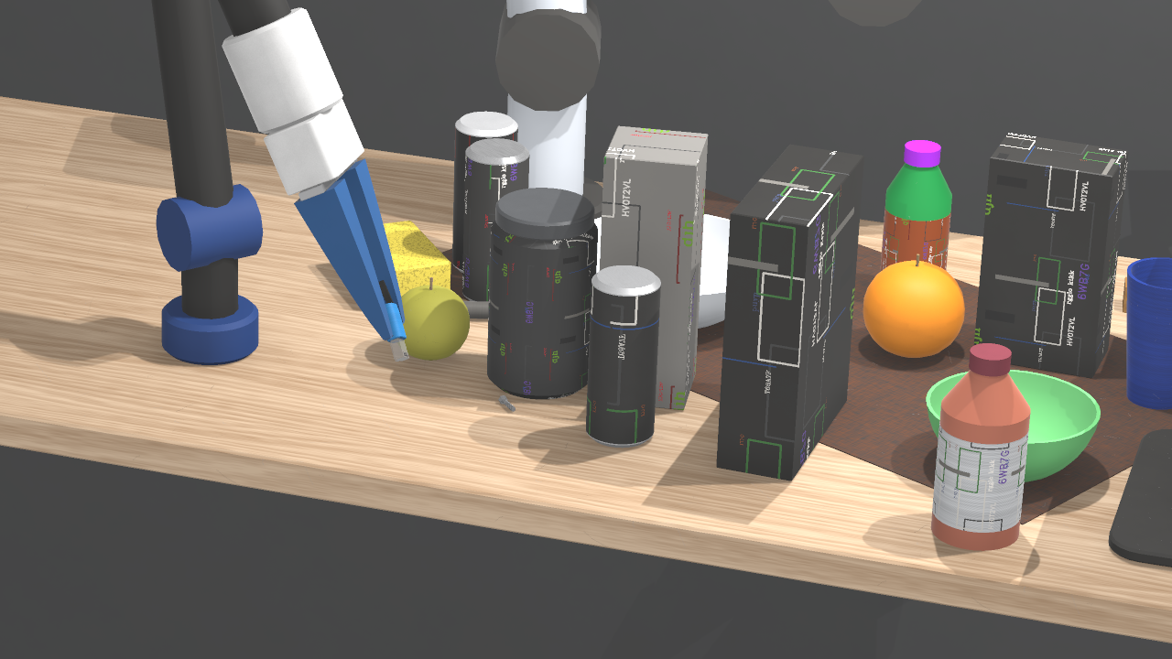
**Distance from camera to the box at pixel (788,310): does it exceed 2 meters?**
yes

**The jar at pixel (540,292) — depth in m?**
2.81

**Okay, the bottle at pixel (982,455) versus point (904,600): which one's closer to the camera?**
bottle at pixel (982,455)

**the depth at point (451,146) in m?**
3.64

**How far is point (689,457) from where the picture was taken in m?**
2.77

